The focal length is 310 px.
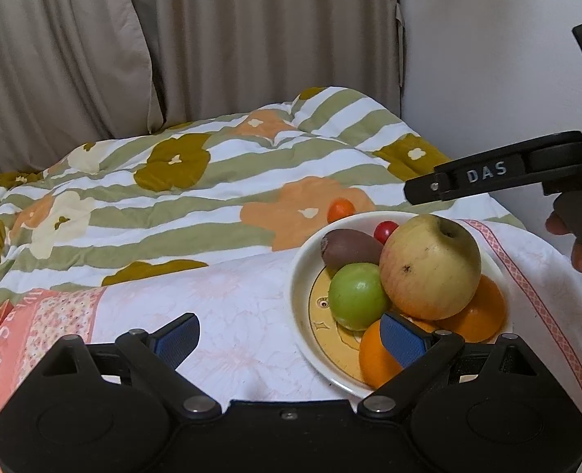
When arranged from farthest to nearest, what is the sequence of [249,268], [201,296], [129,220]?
1. [129,220]
2. [249,268]
3. [201,296]

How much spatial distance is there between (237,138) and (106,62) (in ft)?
2.084

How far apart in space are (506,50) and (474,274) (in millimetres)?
865

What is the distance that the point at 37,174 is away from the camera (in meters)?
1.059

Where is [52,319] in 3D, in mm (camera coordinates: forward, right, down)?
(268, -281, 95)

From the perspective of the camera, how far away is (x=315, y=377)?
0.221 m

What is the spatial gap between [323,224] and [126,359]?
0.560m

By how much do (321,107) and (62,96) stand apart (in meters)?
1.055

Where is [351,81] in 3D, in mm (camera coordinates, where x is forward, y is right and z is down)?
(1240, 275, -705)

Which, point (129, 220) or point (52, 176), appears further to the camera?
point (52, 176)

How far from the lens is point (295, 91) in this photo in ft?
4.023

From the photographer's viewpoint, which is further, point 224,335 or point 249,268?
point 249,268

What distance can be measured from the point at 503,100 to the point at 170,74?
3.790ft

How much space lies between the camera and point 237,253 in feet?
1.920

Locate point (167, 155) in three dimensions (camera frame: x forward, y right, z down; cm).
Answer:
(88.0, -38.6, -25.5)

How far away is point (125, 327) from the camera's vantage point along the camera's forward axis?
263mm

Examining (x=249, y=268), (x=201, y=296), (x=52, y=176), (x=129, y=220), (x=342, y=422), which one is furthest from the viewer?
(x=52, y=176)

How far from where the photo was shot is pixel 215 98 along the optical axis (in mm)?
1160

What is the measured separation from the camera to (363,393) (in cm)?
17.4

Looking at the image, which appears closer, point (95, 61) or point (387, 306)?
point (387, 306)

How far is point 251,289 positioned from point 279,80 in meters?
1.142

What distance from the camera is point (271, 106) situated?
3.769 feet

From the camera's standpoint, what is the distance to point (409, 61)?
1089mm
